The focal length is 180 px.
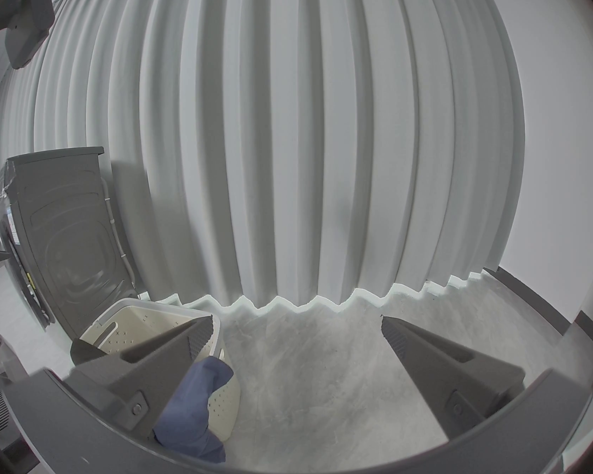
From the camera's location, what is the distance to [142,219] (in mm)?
718

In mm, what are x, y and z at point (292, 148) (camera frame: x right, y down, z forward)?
(-13, -320, 623)

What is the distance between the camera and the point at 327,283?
882 millimetres

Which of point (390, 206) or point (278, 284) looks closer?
point (390, 206)

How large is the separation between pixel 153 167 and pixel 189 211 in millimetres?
247

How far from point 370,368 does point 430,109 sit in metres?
1.088

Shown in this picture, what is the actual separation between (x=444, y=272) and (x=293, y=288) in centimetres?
86.9

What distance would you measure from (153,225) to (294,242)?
0.701 meters

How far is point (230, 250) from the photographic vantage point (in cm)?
81.2

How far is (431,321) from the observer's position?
2.422 ft

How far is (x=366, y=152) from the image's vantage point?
657 millimetres

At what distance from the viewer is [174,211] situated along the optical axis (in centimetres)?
72.0

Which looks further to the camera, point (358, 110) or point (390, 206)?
point (390, 206)

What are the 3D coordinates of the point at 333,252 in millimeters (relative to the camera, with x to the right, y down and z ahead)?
(163, 71, 814)

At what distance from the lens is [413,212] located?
79.4cm

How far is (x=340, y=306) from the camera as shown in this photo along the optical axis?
0.905m

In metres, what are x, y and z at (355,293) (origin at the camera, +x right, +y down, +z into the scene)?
(0.321, 0.308, 0.968)

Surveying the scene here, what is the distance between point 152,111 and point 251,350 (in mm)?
1050

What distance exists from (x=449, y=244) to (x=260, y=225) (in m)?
0.981

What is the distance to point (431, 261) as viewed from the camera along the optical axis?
0.832 m

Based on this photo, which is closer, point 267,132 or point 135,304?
point 135,304
